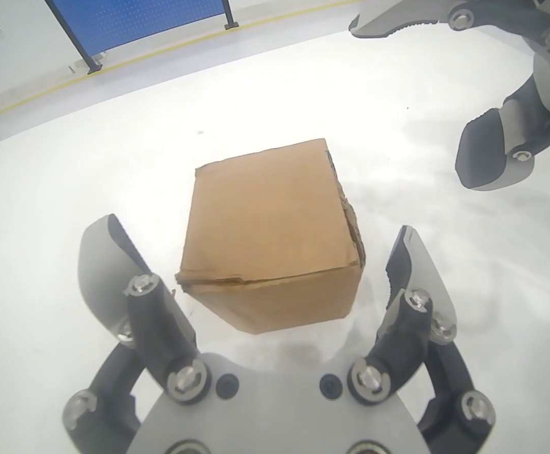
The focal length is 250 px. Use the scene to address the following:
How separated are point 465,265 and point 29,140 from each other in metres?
0.614

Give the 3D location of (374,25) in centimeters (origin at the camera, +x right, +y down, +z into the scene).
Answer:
(4.5, -9.2, 10.3)

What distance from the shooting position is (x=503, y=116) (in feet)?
0.458

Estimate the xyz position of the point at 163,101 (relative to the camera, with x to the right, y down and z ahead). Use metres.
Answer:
(-0.173, -0.195, 0.371)

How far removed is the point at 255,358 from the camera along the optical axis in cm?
16.4

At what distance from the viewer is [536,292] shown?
15.1 cm

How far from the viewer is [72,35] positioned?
2.219 meters

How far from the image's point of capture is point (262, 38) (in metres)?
2.206

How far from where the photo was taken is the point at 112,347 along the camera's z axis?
0.601ft

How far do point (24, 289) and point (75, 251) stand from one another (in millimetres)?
58

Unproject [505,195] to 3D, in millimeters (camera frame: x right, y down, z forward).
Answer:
(197, -26, 193)

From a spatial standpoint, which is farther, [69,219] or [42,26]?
[42,26]

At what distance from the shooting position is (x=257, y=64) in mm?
385

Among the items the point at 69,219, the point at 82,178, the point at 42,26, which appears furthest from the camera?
the point at 42,26

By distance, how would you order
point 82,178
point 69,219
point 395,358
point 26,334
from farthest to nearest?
point 82,178 → point 69,219 → point 26,334 → point 395,358

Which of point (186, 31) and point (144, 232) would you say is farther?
point (186, 31)

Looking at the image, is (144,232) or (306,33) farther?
(306,33)

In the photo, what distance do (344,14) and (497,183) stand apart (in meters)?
2.943

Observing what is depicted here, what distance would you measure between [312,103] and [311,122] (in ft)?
0.132

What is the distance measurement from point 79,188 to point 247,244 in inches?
11.80

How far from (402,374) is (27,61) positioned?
383.6cm

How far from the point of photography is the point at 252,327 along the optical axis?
15.6 centimetres

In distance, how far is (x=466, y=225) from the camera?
0.610 feet
